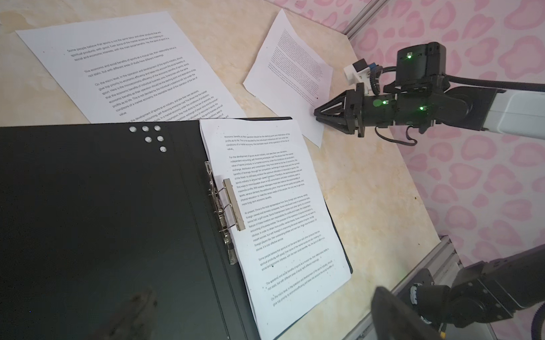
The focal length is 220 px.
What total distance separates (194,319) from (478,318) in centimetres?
44.8

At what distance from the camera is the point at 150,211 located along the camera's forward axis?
258 millimetres

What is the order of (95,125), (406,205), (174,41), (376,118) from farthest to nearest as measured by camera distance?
(406,205) > (376,118) > (174,41) > (95,125)

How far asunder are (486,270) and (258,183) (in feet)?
1.321

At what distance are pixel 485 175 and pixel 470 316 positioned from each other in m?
0.416

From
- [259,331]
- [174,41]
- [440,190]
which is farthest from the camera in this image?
[440,190]

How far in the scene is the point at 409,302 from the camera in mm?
470

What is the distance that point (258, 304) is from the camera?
293 mm

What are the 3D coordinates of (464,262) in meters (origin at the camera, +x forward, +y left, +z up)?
(0.698, -0.571, -0.259)

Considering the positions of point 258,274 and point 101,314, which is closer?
point 101,314

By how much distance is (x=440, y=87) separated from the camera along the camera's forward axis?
0.388m

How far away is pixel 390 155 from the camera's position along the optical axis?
0.680m

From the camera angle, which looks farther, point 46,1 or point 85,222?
point 46,1

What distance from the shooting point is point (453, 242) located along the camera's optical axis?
710mm

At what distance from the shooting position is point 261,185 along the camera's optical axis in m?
0.366

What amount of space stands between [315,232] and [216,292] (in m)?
0.195

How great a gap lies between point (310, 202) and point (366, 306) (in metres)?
0.200

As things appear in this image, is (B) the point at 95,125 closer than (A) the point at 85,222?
No

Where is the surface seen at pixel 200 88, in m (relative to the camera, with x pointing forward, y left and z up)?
(0.366, 0.120, 0.126)

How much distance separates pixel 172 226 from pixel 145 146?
10.2 cm

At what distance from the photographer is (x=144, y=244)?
0.243 meters

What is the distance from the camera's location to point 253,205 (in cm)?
34.4

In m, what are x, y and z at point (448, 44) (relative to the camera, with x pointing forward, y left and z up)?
(0.666, -0.501, 0.334)
